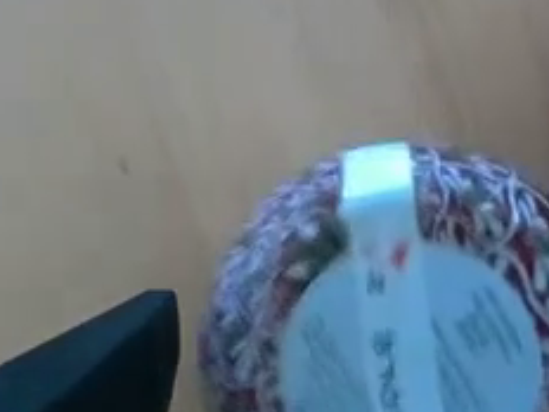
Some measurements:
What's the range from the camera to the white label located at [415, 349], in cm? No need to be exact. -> 10
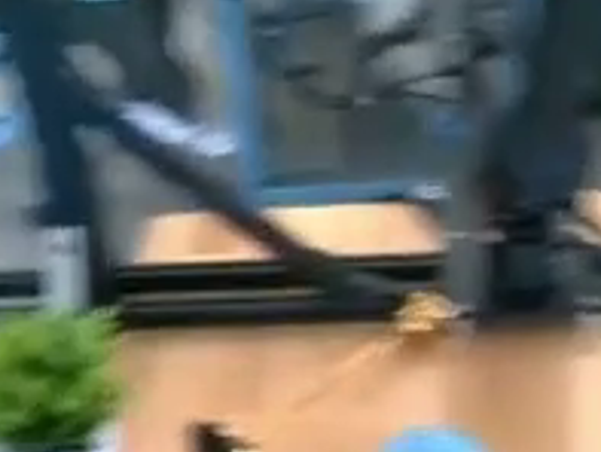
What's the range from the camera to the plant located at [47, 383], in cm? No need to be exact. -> 62
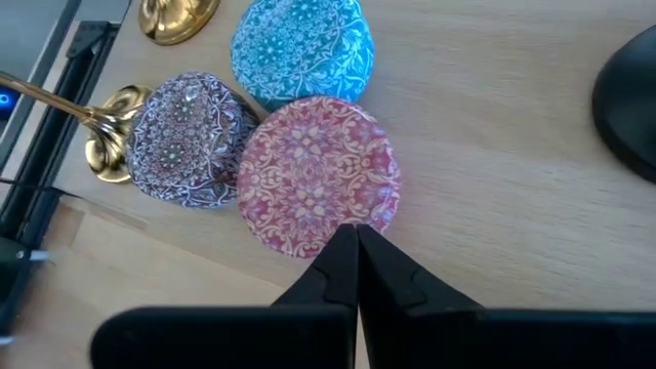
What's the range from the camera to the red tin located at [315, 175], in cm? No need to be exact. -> 12
